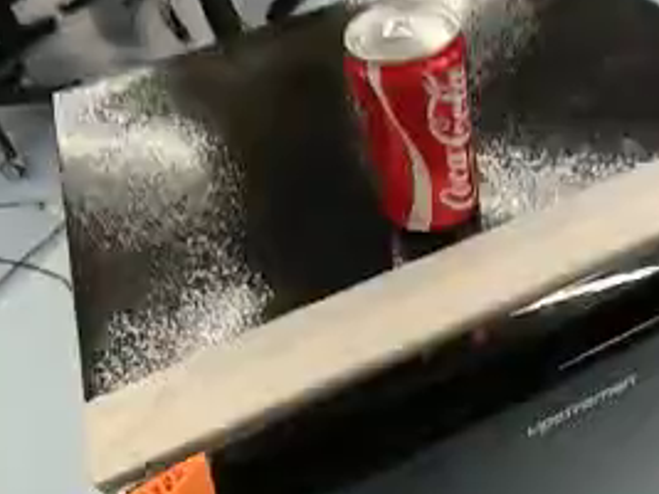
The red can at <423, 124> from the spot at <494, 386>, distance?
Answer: 13.3 centimetres
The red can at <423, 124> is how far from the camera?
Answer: 29.4 centimetres
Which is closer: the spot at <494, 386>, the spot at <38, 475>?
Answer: The spot at <494, 386>
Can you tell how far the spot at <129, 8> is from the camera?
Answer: 299.8 centimetres
